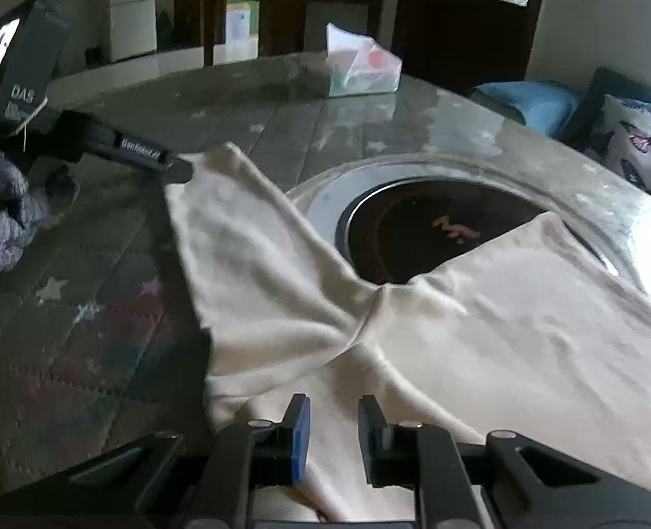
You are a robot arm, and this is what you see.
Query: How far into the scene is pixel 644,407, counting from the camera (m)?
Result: about 0.196 metres
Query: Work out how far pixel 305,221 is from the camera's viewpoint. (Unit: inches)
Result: about 12.1 inches
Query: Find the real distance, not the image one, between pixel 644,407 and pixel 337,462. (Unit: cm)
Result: about 19.3 centimetres
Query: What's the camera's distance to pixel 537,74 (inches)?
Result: about 68.2 inches
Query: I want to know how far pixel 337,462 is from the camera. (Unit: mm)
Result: about 163 millimetres
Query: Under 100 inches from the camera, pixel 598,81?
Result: yes
